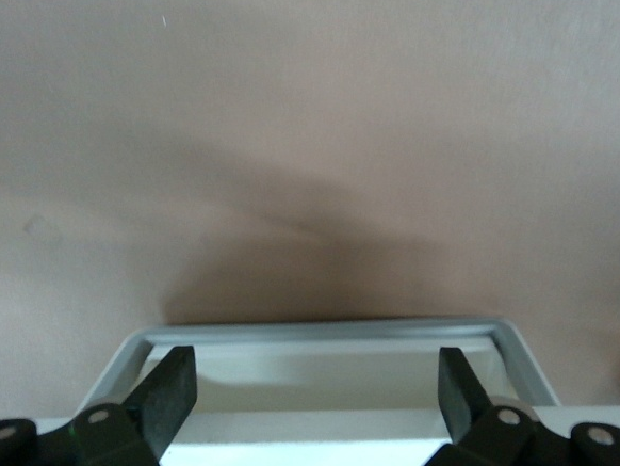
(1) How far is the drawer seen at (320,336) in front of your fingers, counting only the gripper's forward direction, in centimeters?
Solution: 13.1 centimeters.
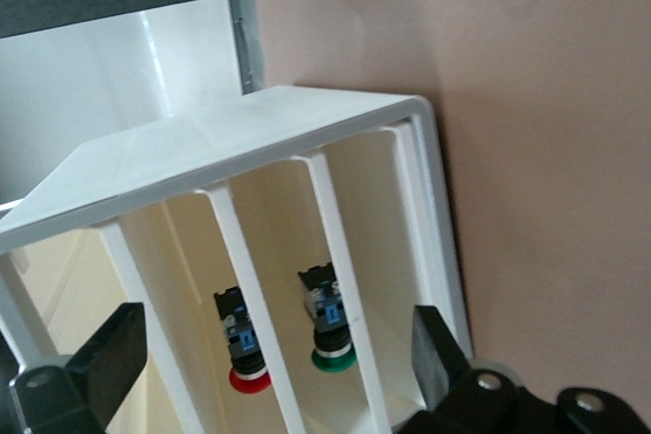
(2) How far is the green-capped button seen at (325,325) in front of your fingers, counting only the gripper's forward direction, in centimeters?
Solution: 17.5 centimeters.
